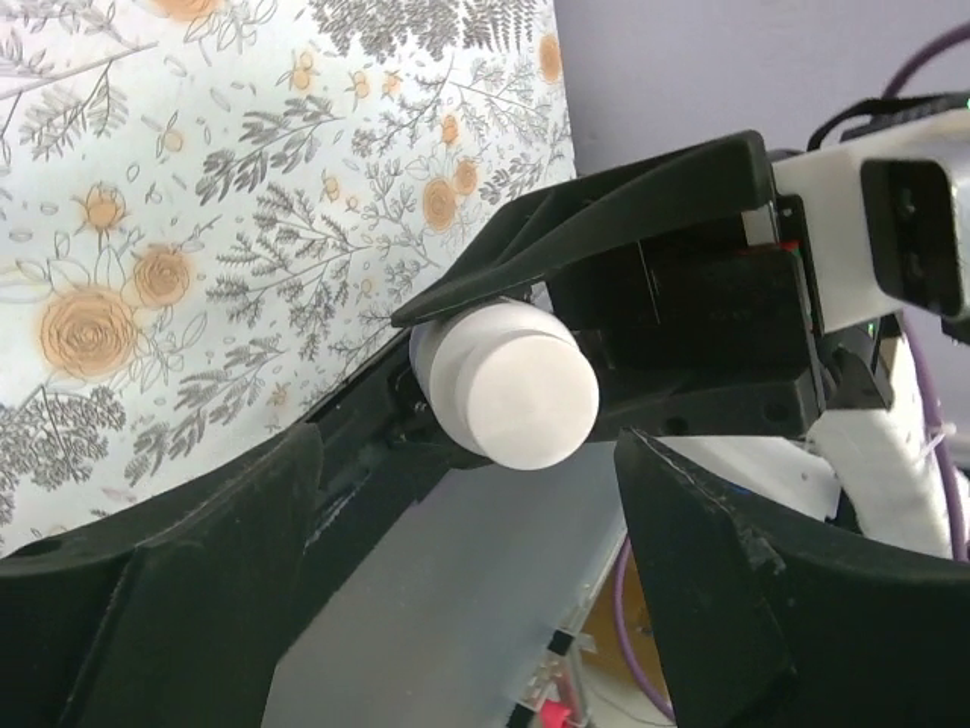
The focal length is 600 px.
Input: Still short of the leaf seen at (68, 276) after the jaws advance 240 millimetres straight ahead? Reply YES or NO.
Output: NO
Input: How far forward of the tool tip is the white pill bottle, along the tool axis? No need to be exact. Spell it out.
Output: Nineteen millimetres
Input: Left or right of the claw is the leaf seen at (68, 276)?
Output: Left
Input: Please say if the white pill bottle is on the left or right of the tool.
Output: Right
